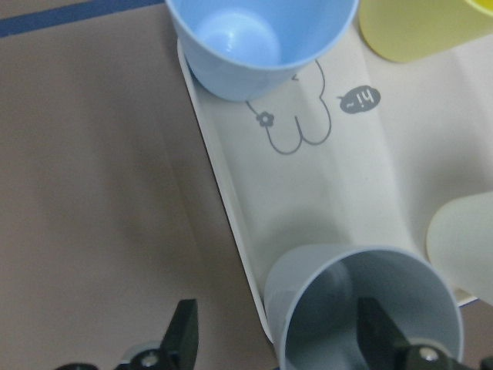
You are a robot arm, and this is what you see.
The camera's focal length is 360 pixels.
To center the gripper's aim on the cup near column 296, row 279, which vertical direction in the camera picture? up
